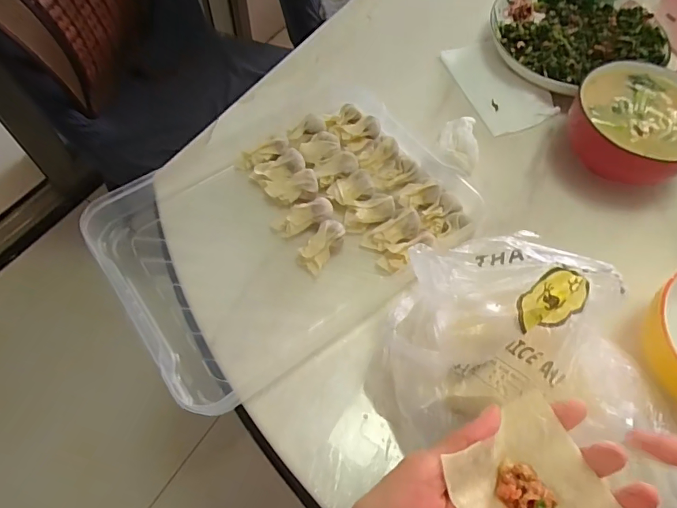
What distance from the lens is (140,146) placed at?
930mm

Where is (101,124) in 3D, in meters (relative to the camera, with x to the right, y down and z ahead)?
(-0.434, -0.236, 0.837)

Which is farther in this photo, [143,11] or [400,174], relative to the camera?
[143,11]

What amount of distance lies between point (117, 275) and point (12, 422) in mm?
1163

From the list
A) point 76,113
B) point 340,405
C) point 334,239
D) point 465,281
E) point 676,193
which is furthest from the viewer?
point 76,113

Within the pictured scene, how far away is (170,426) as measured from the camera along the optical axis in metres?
1.467

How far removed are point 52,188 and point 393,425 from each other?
52.92 inches

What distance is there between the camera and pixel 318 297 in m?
0.394

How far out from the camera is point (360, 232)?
42.0cm

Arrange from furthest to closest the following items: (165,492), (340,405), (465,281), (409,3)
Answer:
(165,492) → (409,3) → (340,405) → (465,281)

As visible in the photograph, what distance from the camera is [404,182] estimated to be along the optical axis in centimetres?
44.1

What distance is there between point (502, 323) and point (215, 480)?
40.83 inches

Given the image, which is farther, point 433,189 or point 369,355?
point 433,189

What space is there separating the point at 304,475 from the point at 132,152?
796mm

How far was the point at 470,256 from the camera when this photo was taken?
28.5 cm

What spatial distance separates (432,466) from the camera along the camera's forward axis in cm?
23.9

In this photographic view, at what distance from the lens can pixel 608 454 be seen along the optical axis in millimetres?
240

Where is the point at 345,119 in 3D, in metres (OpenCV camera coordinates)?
(0.007, -0.137, 0.469)

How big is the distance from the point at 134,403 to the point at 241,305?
1.149m

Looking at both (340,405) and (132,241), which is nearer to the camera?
(340,405)

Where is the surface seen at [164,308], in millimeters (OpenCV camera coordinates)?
(-145, 45, 381)

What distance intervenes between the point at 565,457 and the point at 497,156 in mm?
312

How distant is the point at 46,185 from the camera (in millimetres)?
1334
